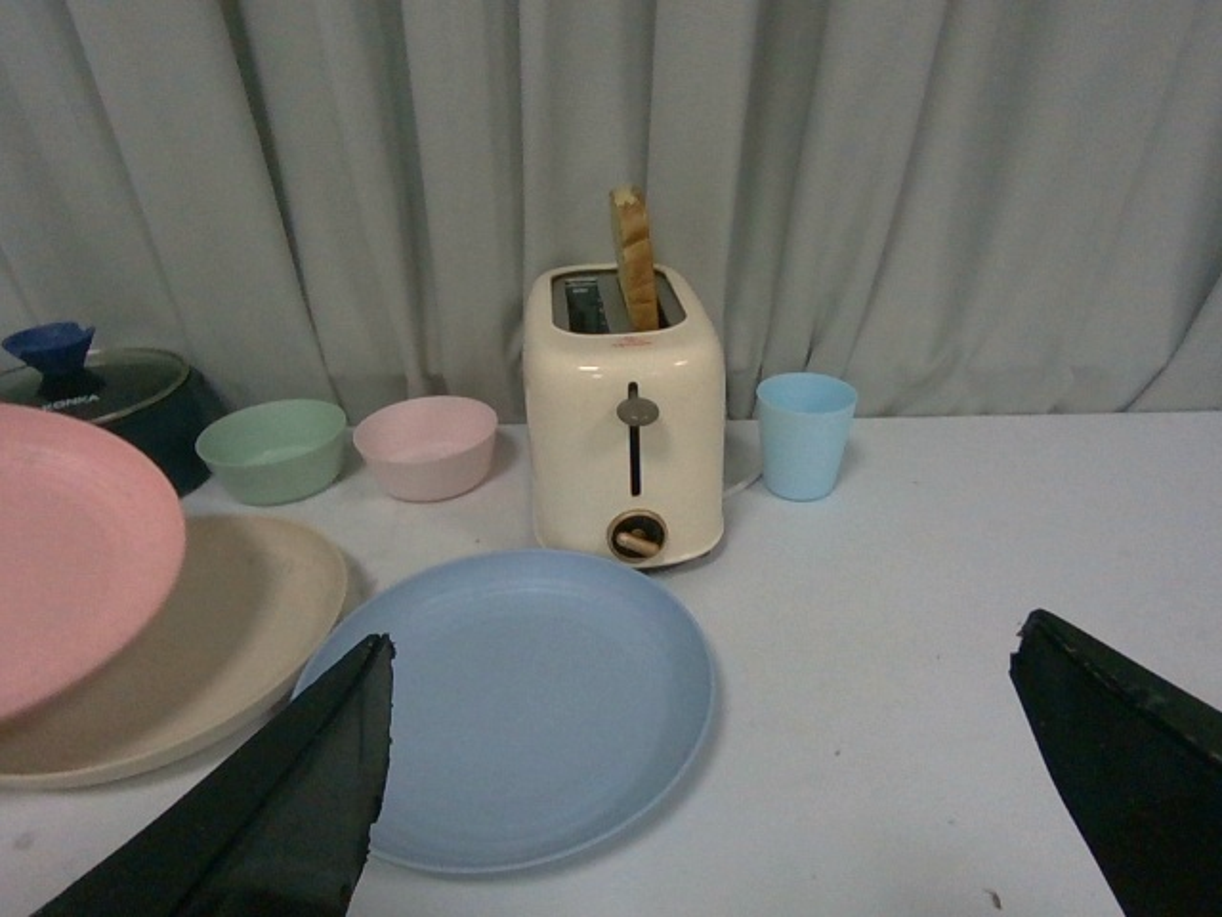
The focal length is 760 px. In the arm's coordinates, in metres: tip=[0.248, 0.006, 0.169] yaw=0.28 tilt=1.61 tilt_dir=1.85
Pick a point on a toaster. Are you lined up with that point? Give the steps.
Toaster: at (629, 440)
Where the gripper would land if lowered vertically: below the picture
Offset right in the picture ≈ -0.003 m
Offset up in the picture ≈ 0.348 m
Picture right, in the arm's axes = (cos(yaw), sin(yaw)) = (cos(0.28), sin(0.28)) = (0.961, 0.276)
Picture up, in the arm's axes = (-sin(yaw), cos(yaw)) = (-0.276, 0.961)
Move = offset right × picture right + offset up × picture up = -0.003 × (0.961, 0.276) + 0.348 × (-0.276, 0.961) = (-0.099, 0.334) m
New position = tip + move = (0.248, 0.006) + (-0.099, 0.334) = (0.149, 0.340) m
Length of the move = √((-0.099)² + 0.334²) = 0.348 m
Lined up (within 0.02 m)? 0.348 ≥ 0.02, so no
